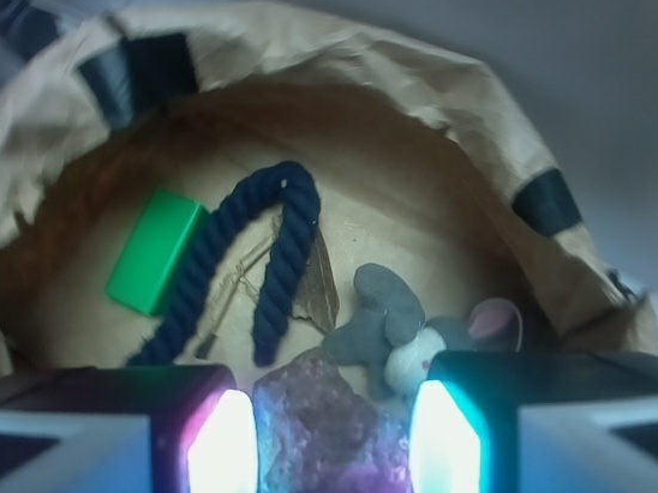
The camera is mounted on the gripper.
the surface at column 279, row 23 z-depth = 14.0 cm
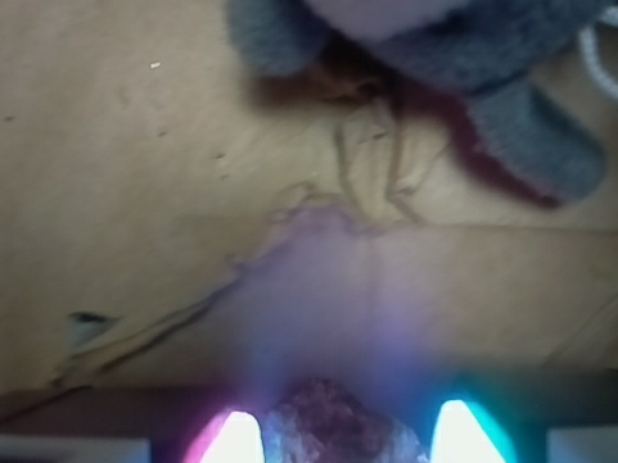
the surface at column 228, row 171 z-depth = 7.1 cm
